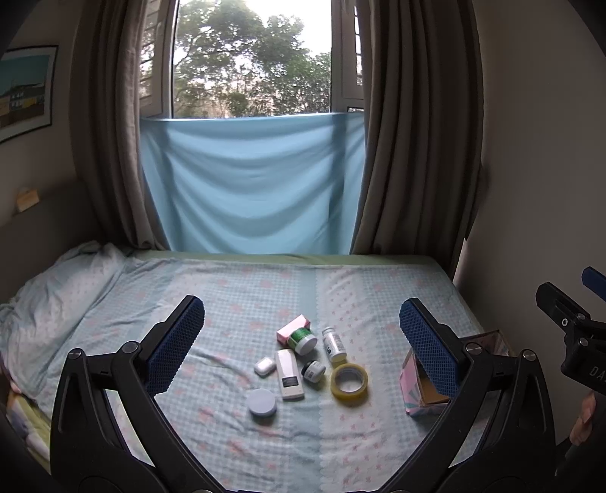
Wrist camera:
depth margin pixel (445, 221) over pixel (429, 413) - 59.9 centimeters
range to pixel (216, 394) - 46.8 centimeters
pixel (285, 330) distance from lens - 64.1 centimeters
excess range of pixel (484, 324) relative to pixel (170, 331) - 67.1 centimeters
